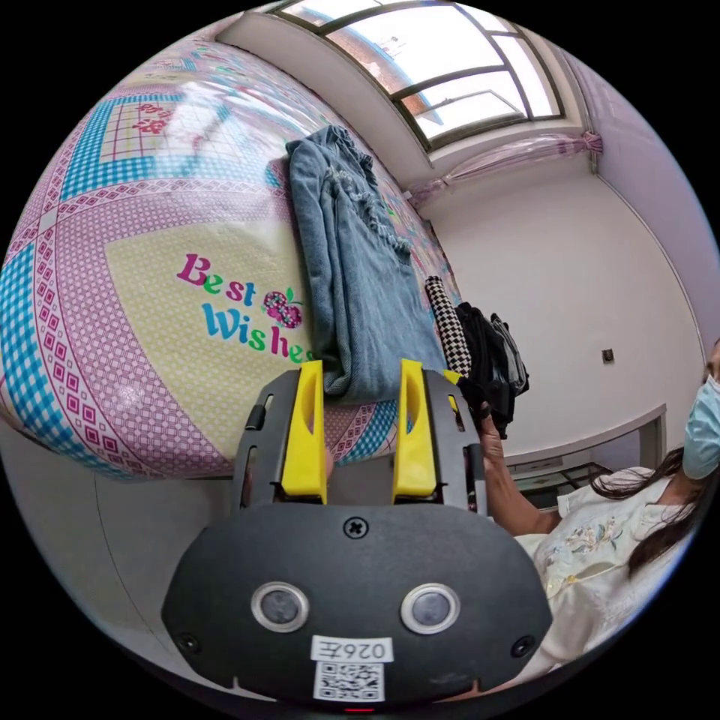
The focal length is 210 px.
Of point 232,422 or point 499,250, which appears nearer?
point 232,422

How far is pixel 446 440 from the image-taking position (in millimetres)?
76

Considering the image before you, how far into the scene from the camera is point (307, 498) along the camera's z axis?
2.45 inches

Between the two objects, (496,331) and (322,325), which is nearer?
(322,325)

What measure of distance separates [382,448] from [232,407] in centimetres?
15.8

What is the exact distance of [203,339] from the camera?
0.103 metres

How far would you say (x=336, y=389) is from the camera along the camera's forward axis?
0.525 ft

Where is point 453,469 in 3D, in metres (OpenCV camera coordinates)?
(0.032, 0.037, 0.066)

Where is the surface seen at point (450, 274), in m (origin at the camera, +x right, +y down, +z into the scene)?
(0.745, -0.789, 1.615)

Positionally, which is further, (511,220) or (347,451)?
(511,220)

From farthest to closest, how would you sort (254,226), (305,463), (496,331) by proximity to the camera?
(496,331) > (254,226) > (305,463)

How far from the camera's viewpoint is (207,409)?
0.097 meters

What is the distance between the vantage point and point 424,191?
4.726ft

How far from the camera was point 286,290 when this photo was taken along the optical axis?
0.164 meters

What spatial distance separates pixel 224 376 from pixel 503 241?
82.05 inches

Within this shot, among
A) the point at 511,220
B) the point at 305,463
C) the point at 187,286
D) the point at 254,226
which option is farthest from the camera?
the point at 511,220

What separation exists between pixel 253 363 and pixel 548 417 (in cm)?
158.4

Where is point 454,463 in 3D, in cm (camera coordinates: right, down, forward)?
(3.3, 3.5, 6.8)

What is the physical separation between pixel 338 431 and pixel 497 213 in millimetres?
2273

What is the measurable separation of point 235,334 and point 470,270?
75.02 inches

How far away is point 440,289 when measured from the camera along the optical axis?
2.058 ft

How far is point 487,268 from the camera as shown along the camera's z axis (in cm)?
145.1

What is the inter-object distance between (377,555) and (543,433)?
156.0cm
